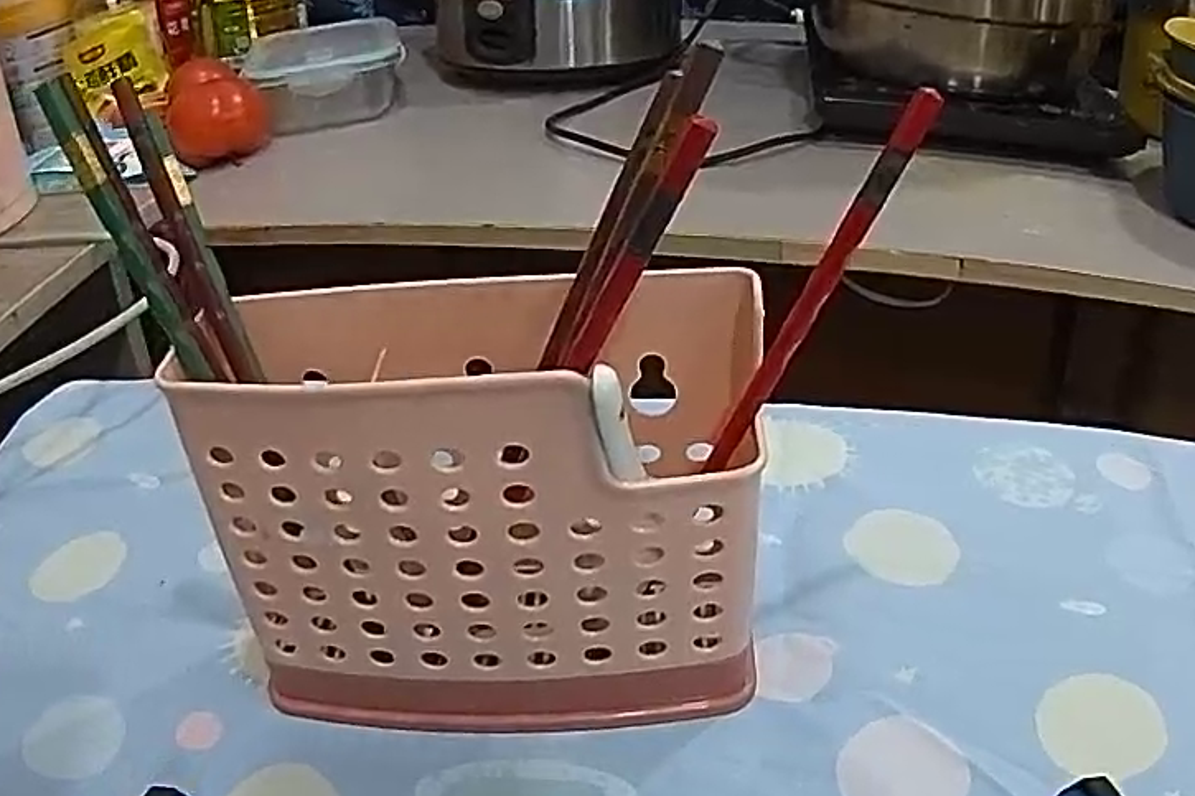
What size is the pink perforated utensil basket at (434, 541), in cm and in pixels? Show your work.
Actual size ≈ 17.9 cm
Opposite edges: (210, 518), (756, 492)
Size in pixels = sqrt((756 - 210)^2 + (518 - 492)^2) = 547 px
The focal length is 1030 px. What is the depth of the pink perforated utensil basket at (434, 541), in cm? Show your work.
Distance = focal length * actual size / size in pixels = 1030 * 17.9 / 547 = 33.7 cm
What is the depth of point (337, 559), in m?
0.33
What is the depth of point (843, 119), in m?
0.77
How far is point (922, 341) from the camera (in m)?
0.77
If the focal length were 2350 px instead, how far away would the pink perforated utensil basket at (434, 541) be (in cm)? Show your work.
Distance = focal length * actual size / size in pixels = 2350 * 17.9 / 547 = 76.9 cm
